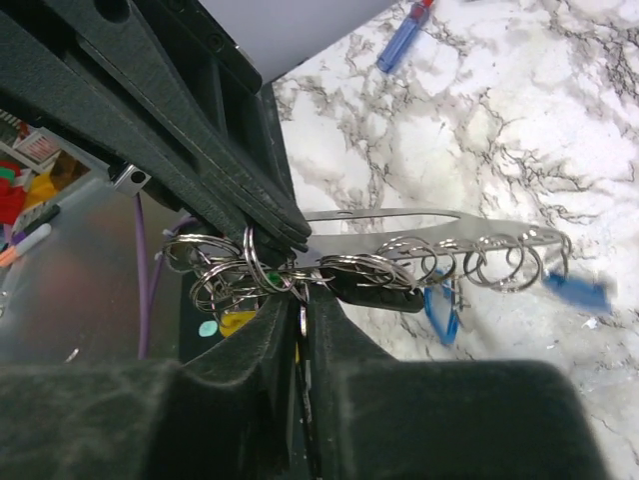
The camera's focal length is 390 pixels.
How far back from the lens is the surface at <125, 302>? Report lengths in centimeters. 47.8
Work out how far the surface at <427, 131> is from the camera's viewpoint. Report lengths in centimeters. 38.2
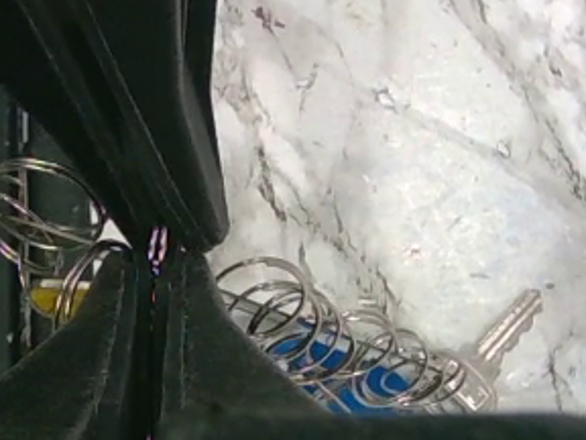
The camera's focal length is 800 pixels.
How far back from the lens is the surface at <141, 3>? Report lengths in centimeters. 10.3
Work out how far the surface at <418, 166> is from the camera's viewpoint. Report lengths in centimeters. 28.6
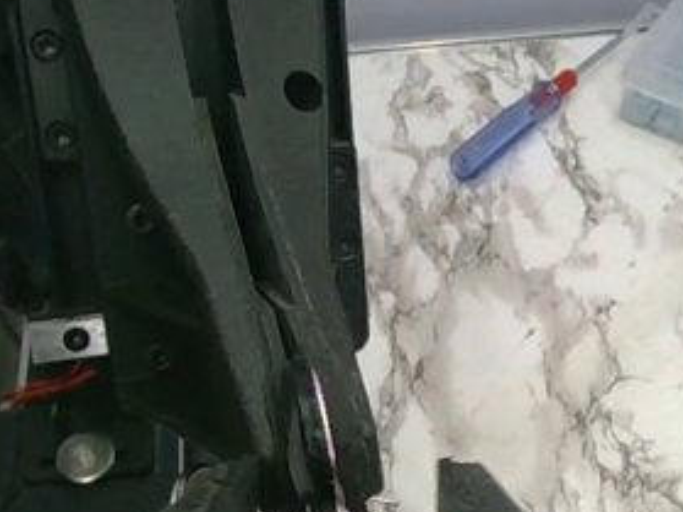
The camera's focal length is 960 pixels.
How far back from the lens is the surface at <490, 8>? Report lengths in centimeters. 76.4
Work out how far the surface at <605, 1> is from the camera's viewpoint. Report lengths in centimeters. 76.8
